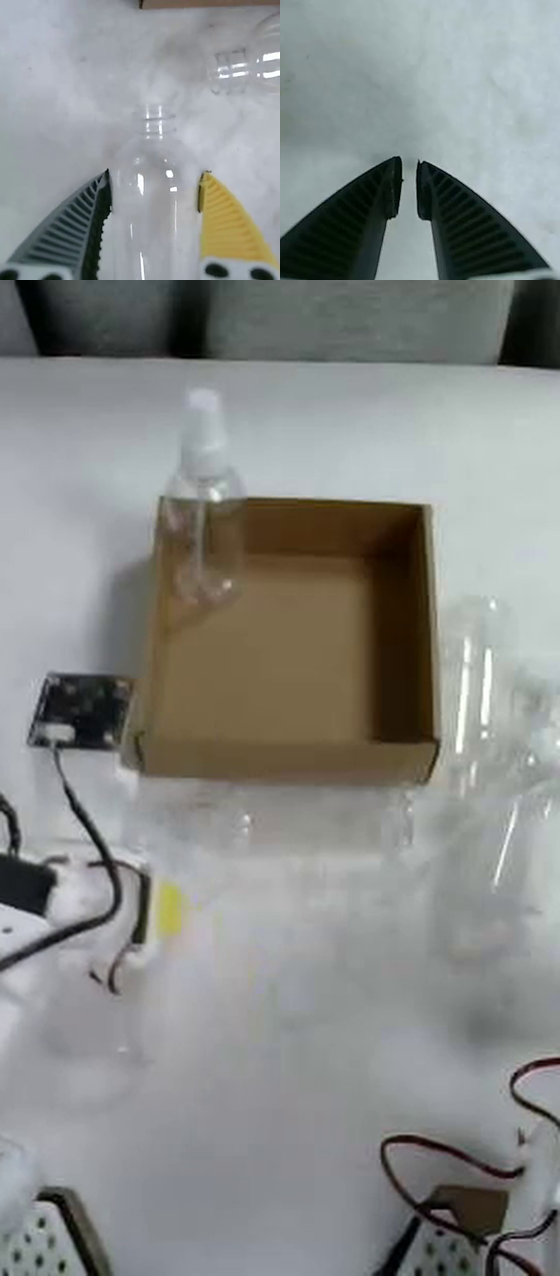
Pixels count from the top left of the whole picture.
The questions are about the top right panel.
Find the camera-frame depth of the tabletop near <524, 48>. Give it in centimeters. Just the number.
12.0
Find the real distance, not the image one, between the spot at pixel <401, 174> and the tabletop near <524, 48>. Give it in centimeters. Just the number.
5.9
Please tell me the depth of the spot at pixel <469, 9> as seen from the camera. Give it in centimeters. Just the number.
11.5
